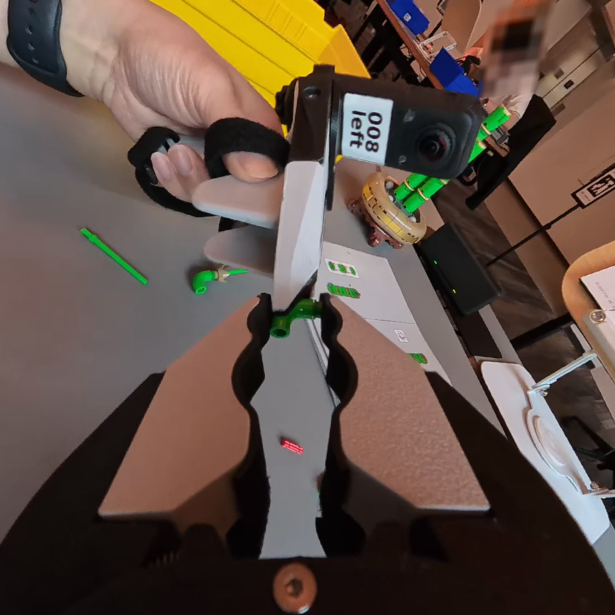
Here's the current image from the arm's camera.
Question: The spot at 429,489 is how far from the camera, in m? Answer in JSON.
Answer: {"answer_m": 0.065}

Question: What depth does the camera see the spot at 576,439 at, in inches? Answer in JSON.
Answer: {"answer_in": 98.5}

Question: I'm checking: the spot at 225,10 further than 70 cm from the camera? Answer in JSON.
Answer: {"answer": false}

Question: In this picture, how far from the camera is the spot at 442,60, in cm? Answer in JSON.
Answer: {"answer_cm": 204.5}

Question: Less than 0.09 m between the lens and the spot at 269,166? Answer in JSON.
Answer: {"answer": false}

